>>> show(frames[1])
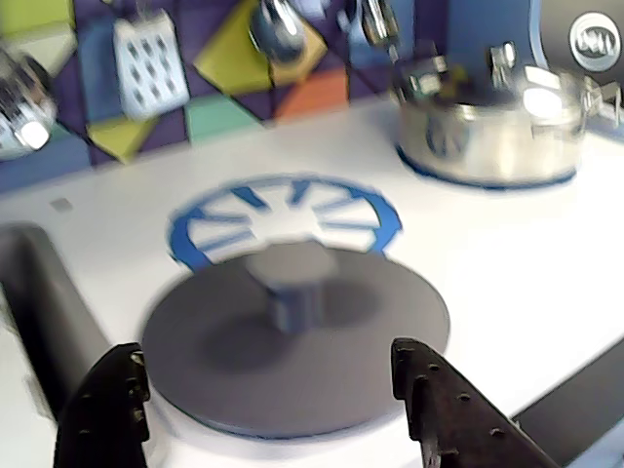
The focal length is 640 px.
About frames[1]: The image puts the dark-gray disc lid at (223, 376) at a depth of 17.2 cm.
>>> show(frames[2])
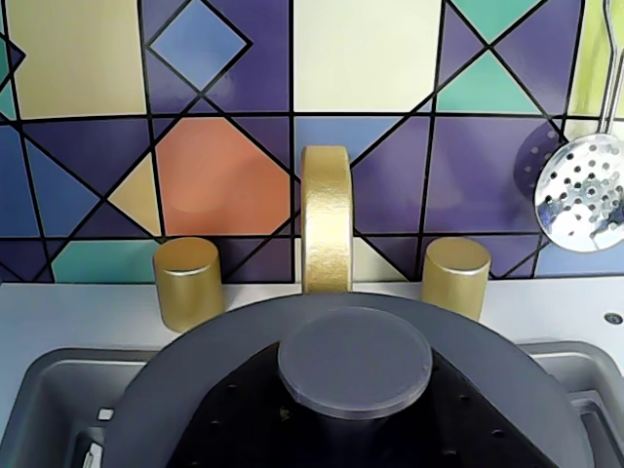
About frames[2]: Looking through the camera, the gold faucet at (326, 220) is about 21.9 cm away.
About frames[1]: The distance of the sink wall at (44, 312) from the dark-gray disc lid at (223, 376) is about 8.9 cm.
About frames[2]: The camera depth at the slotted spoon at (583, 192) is 27.9 cm.
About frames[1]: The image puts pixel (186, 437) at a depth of 15.7 cm.
